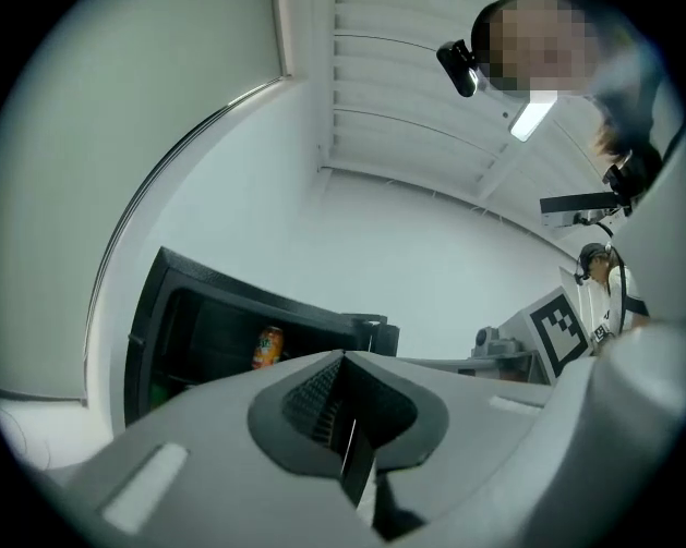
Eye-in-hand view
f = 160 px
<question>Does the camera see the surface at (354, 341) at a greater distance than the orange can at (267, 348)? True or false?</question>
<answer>false</answer>
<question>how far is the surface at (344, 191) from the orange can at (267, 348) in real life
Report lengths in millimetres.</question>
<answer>1793 mm</answer>
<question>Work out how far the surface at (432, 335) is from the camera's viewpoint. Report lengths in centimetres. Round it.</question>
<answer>135 cm</answer>
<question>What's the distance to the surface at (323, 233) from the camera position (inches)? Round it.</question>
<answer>61 in</answer>
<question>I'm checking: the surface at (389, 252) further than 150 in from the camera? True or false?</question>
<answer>false</answer>
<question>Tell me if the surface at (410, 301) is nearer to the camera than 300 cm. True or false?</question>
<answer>true</answer>
